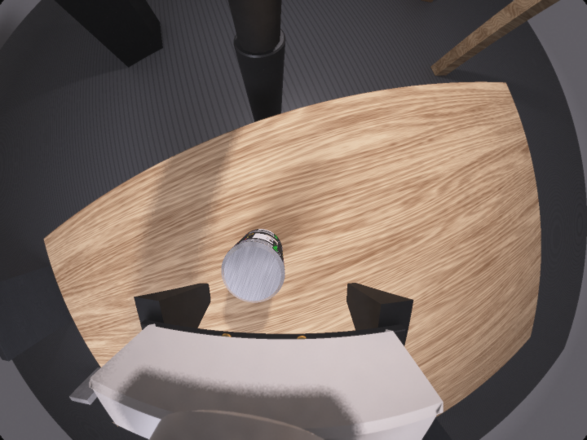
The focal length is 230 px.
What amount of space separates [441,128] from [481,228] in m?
0.230

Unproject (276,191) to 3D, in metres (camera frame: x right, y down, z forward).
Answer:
(-0.025, -0.043, 0.336)

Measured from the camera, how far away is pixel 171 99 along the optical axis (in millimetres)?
906

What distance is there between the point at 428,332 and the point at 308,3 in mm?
1624

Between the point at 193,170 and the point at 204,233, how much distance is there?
0.327 ft

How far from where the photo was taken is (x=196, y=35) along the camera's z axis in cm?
88.2

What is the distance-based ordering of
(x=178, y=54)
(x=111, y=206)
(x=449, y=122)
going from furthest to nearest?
(x=178, y=54)
(x=449, y=122)
(x=111, y=206)

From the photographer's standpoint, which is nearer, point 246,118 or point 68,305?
point 68,305

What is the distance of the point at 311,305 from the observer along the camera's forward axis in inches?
13.87

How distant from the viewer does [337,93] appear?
96.3 centimetres

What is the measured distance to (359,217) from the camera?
0.347 m

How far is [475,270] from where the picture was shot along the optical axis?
376 mm

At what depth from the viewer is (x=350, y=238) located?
349mm

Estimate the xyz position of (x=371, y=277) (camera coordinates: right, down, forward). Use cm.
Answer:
(13.1, 9.6, 35.6)

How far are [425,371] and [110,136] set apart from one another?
1622 millimetres

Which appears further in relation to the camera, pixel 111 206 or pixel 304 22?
pixel 304 22

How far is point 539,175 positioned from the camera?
111.5cm
